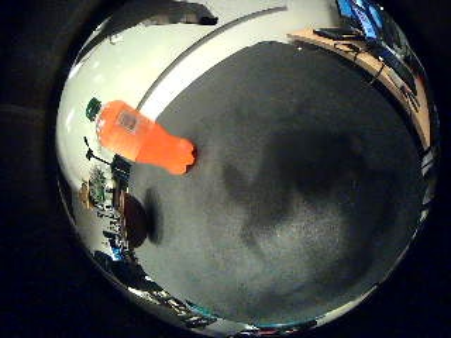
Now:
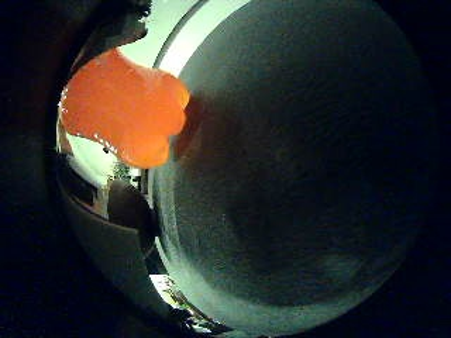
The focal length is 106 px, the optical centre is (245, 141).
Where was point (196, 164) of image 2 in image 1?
[183, 189]
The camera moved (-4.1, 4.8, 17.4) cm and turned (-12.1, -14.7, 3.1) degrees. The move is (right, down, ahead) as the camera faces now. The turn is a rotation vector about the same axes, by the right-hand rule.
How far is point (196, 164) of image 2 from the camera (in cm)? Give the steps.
In image 1: (183, 189)
Lens distortion: too large to triangulate
Estimated depth ≈ 5.3 cm
